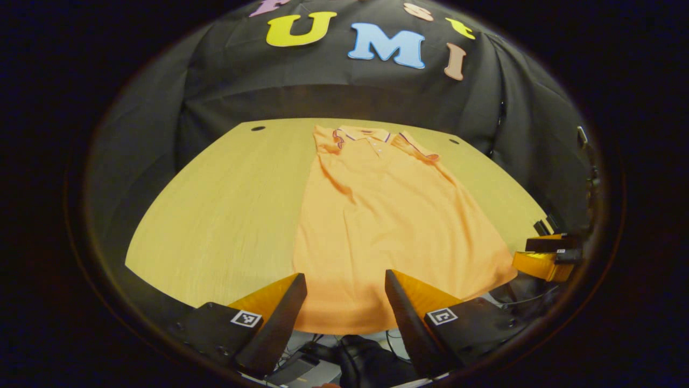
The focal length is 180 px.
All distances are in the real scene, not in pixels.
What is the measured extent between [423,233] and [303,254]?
17.9cm

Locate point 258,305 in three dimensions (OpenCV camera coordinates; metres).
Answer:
(-0.056, 0.079, 0.080)

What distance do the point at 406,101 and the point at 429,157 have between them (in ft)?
1.661

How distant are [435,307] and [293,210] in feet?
0.797

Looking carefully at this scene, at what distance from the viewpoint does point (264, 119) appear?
715mm

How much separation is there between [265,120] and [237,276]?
0.771m

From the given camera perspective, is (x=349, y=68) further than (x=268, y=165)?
Yes

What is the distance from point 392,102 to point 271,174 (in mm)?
708

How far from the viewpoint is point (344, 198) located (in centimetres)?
29.2

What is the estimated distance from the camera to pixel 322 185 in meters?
0.317

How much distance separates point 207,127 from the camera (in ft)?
2.190

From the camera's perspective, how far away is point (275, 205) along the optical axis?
0.895 feet

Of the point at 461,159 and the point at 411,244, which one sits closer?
the point at 411,244

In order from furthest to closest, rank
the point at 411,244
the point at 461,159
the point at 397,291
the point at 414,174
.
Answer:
the point at 461,159
the point at 414,174
the point at 411,244
the point at 397,291

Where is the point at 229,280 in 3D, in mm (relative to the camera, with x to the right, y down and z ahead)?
(-148, 121, 160)

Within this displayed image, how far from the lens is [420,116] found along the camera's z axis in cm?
74.8

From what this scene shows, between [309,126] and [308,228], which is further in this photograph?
[309,126]

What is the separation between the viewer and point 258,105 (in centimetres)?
65.7

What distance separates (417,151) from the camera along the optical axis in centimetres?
43.2

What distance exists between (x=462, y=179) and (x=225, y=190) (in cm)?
58.0

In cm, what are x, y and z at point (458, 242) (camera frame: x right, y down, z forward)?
(18.4, 8.1, 22.4)

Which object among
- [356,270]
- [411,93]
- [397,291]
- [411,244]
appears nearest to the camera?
[397,291]

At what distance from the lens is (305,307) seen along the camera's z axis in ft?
0.493
